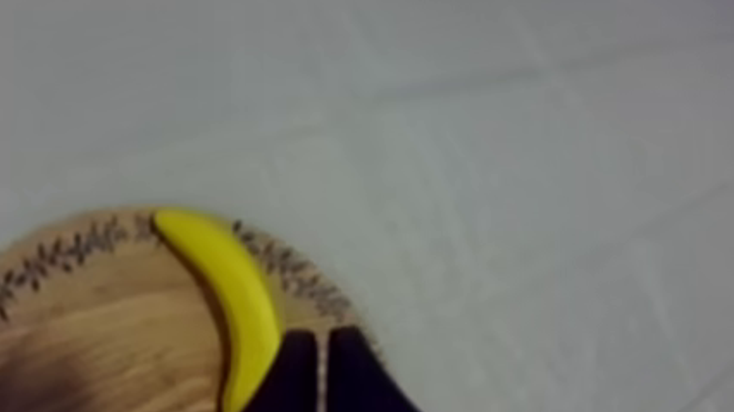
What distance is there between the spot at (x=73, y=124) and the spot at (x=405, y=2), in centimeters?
33.7 cm
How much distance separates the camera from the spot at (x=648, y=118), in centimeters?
68.1 cm
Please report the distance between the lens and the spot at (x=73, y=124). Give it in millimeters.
461 mm
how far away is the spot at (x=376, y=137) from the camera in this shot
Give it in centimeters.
54.8 cm
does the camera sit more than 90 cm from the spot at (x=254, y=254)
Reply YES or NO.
NO
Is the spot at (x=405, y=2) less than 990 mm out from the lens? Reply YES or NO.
YES
